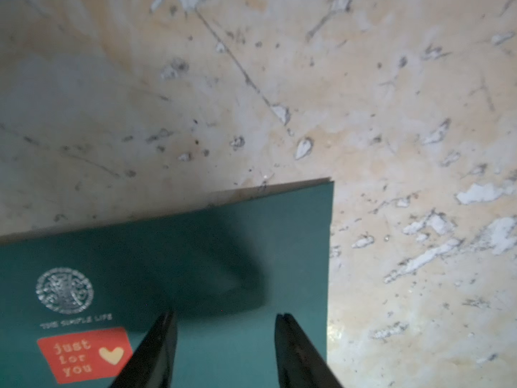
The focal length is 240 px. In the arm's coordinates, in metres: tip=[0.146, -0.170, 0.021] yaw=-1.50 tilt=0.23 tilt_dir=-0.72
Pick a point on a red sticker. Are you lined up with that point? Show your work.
Red sticker: at (85, 356)
Going straight down, the gripper lands at: (226, 302)
Error right in the picture ≈ -0.062 m
Error up in the picture ≈ -0.021 m
Picture right, in the arm's axes = (cos(yaw), sin(yaw)) = (cos(-1.50), sin(-1.50)) = (0.071, -0.997)
Picture up, in the arm's axes = (-sin(yaw), cos(yaw)) = (0.997, 0.071)
Move = error right × picture right + error up × picture up = -0.062 × (0.071, -0.997) + (-0.021) × (0.997, 0.071) = (-0.025, 0.060) m
New position = tip + move = (0.146, -0.170) + (-0.025, 0.060) = (0.121, -0.110) m
Distance to move = √((-0.025)² + 0.060²) = 0.065 m
Lined up (within 0.02 m)? 0.065 ≥ 0.02, so no
